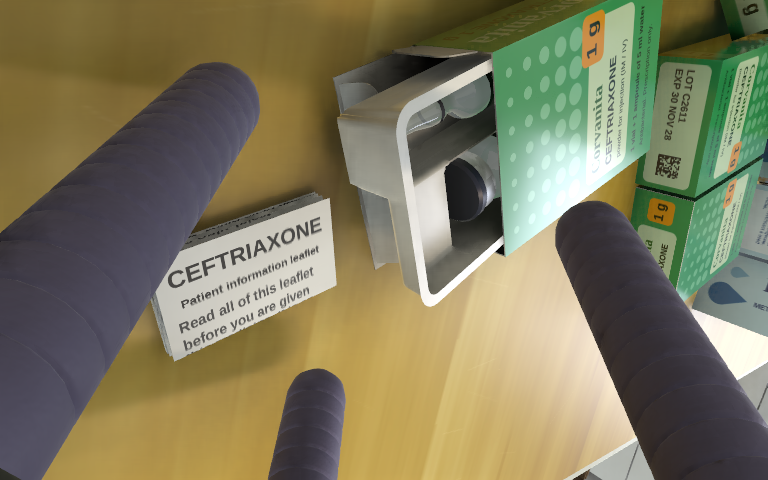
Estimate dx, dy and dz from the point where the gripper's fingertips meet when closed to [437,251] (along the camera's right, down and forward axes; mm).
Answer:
(18, 2, 31)

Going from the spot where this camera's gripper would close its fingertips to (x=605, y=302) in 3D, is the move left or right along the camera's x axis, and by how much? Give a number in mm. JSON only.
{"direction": "right", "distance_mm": 42}

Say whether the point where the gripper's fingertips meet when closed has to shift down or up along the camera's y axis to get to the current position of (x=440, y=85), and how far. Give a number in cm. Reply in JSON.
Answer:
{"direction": "up", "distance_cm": 3.9}

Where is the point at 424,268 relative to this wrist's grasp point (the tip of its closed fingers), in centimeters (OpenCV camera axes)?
(1.3, 0.7, 1.2)

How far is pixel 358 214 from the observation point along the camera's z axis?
178mm

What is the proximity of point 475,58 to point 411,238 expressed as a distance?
6.0 cm

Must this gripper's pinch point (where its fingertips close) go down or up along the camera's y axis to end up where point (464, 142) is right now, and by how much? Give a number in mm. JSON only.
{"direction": "up", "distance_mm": 31}

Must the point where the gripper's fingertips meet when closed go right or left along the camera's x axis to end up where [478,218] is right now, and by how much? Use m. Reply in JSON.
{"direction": "right", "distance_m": 0.034}

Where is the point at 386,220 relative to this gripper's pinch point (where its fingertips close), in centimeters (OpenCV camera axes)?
(0.2, -0.7, 3.9)

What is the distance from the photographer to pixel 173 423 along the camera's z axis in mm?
157

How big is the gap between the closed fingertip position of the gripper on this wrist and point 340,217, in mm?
36

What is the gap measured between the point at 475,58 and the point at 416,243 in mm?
61

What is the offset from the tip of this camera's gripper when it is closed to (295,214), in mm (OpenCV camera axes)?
(-23, -8, 12)

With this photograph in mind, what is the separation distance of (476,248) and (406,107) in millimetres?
64

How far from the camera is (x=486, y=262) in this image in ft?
0.768

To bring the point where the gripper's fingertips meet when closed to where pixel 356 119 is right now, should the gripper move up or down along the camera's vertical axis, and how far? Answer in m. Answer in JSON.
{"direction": "up", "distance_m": 0.032}

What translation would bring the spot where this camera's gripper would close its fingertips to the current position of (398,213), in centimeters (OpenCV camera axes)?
(0.5, -0.8, 0.5)

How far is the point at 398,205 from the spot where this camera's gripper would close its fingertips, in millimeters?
12

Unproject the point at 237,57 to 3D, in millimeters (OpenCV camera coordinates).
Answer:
(-36, -45, 136)

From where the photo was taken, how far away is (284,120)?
0.150 m
